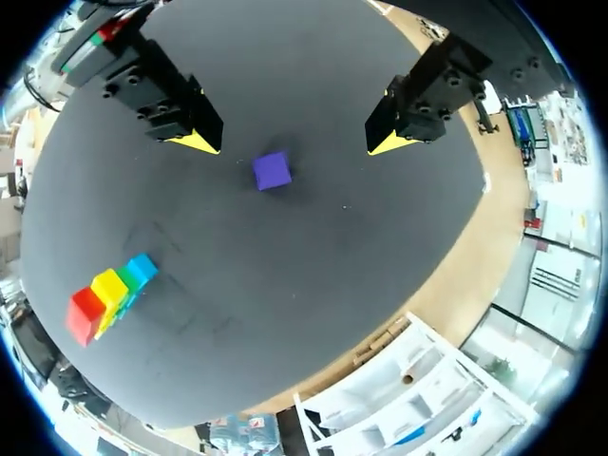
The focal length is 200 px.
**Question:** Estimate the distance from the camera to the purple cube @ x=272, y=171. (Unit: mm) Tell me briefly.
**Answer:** Looks like 178 mm.

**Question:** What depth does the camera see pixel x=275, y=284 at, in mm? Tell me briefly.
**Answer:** 229 mm.

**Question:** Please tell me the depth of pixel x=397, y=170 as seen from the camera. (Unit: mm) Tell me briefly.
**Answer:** About 233 mm from the camera.

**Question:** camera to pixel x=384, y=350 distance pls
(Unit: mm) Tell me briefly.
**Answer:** That's 1133 mm.

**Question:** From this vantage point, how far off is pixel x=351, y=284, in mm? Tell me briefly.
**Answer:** I'd estimate 248 mm.

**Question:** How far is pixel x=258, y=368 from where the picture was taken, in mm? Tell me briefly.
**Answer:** I'd estimate 248 mm.

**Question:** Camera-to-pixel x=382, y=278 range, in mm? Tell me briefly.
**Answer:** Around 256 mm.

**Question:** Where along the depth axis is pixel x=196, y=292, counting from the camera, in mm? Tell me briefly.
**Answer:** I'd estimate 214 mm.

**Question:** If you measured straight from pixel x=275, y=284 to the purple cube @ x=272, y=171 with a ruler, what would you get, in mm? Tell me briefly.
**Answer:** They're about 130 mm apart.

